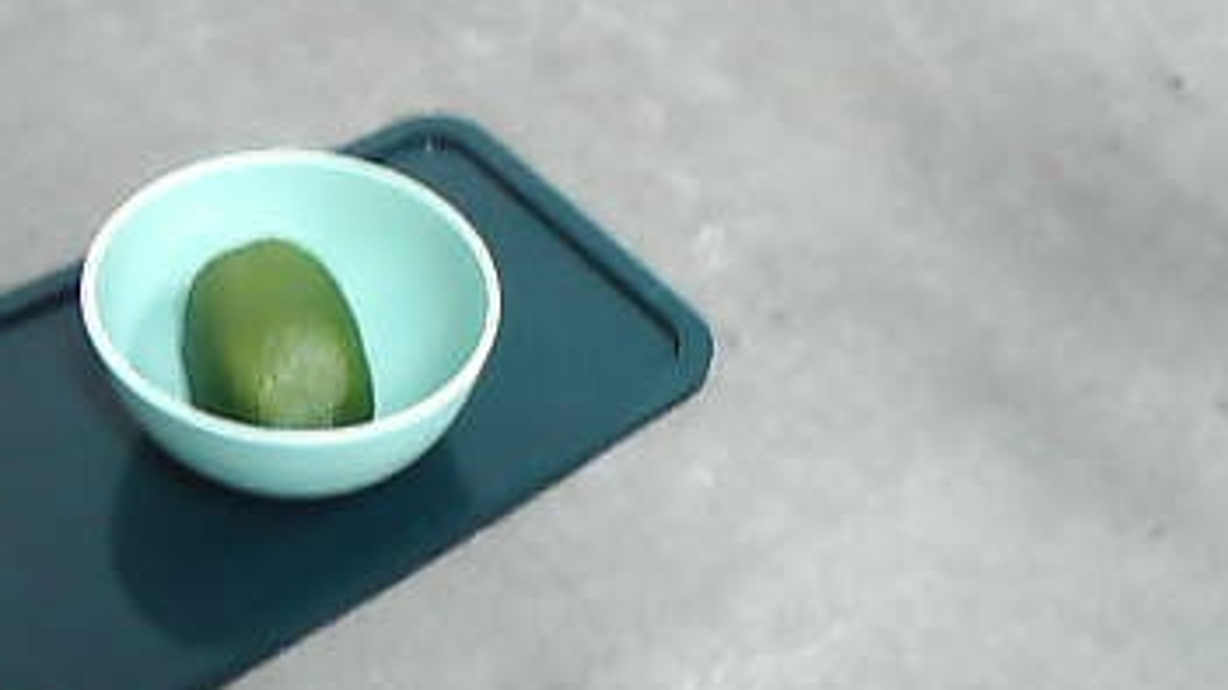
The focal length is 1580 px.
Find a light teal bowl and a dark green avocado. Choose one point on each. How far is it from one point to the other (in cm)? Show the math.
Light teal bowl: at (145, 253), depth ≈ 49.1 cm
Dark green avocado: at (274, 337), depth ≈ 46.6 cm
Gap across the image ≈ 5.3 cm
Depth gap = 49.1 - 46.6 = 2.5 cm
Straight-line distance = √(gap across the image² + depth gap²) = √(5.3² + 2.5²) = 5.9 cm
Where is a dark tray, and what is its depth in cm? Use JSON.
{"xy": [561, 306], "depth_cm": 56.1}
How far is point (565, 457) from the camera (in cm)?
51.8
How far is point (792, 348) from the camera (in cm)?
56.7
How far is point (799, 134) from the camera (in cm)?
64.4
